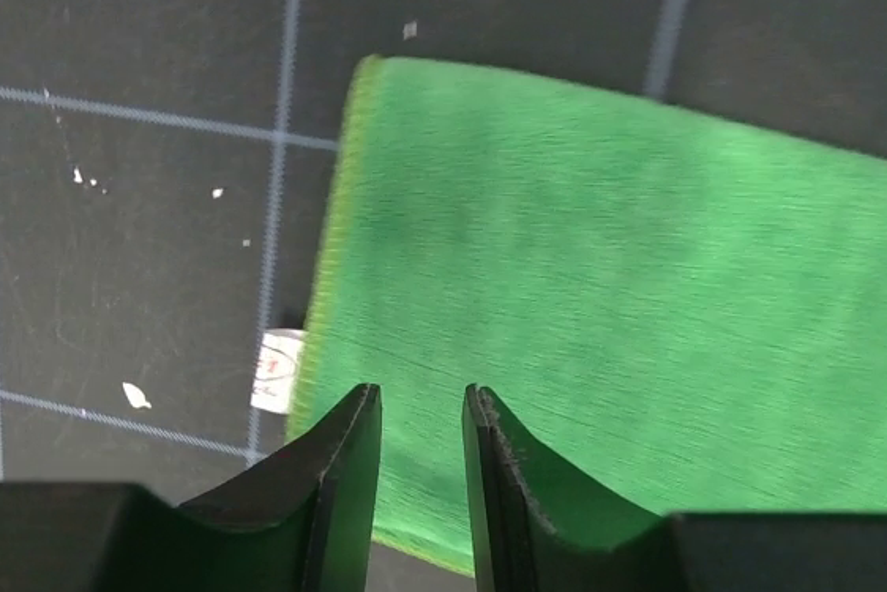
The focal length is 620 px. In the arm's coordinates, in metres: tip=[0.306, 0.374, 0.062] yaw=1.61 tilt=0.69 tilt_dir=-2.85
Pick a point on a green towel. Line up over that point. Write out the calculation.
Green towel: at (693, 296)
Where the gripper would land: (444, 371)
Gap right in the picture ≈ 0.066 m
Gap up in the picture ≈ 0.024 m
Picture right, in the arm's axes = (cos(yaw), sin(yaw)) = (cos(1.61), sin(1.61)) = (-0.039, 0.999)
Picture up, in the arm's axes = (-sin(yaw), cos(yaw)) = (-0.999, -0.039)
Move = gap right · picture right + gap up · picture up = 0.066 · (-0.039, 0.999) + 0.024 · (-0.999, -0.039) = (-0.027, 0.065) m
New position = tip + move = (0.306, 0.374) + (-0.027, 0.065) = (0.279, 0.439) m
Distance to move = √((-0.027)² + 0.065²) = 0.070 m
Already lined up (within 0.02 m)? 0.070 ≥ 0.02, so no
